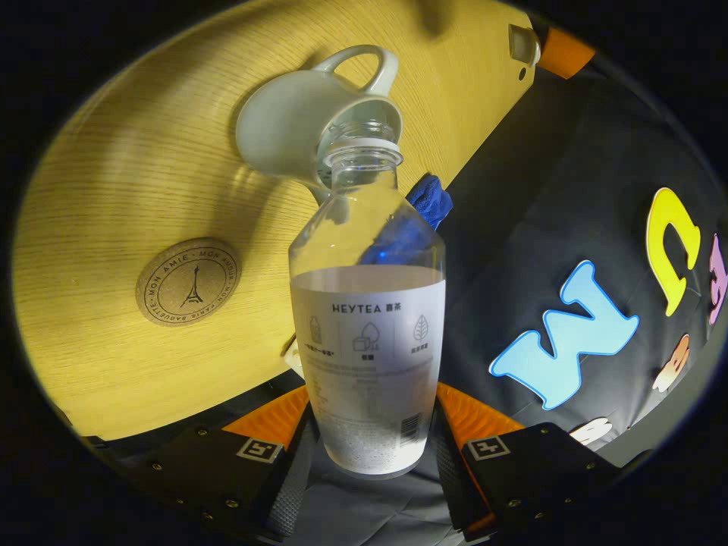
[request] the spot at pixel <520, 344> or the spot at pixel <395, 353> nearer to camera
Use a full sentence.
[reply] Measured from the camera, the closer of the spot at pixel <520, 344> and the spot at pixel <395, 353> is the spot at pixel <395, 353>.
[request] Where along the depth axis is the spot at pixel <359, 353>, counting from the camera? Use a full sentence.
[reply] In this image, the depth of the spot at pixel <359, 353> is roughly 2.9 inches.
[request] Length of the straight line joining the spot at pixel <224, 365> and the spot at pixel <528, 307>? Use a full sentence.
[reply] As the crow flies, the spot at pixel <224, 365> to the spot at pixel <528, 307> is 21.3 inches.
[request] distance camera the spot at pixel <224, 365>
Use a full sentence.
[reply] The distance from the camera to the spot at pixel <224, 365> is 11.0 inches.
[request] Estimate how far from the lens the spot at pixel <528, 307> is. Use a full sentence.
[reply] The camera is separated from the spot at pixel <528, 307> by 15.4 inches.
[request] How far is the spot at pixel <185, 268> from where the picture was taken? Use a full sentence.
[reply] The range from the camera to the spot at pixel <185, 268> is 5.3 inches.
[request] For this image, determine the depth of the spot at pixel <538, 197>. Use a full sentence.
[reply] Seen from the camera, the spot at pixel <538, 197> lies at a depth of 14.3 inches.
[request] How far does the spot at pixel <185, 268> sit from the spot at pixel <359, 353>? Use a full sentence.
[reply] Between the spot at pixel <359, 353> and the spot at pixel <185, 268>, the distance is 5.5 inches.
